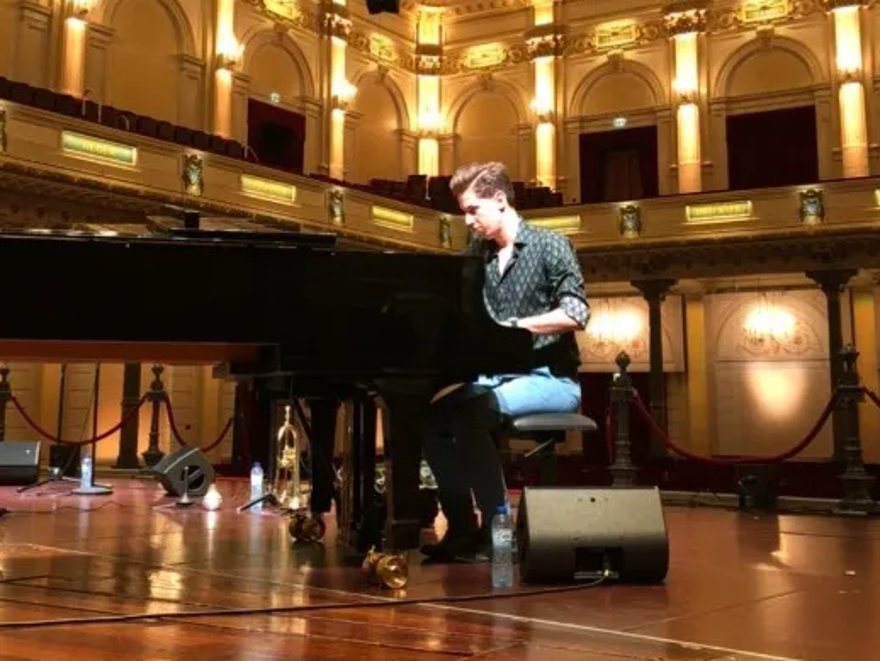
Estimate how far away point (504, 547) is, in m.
3.375
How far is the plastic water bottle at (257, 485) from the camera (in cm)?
665.6
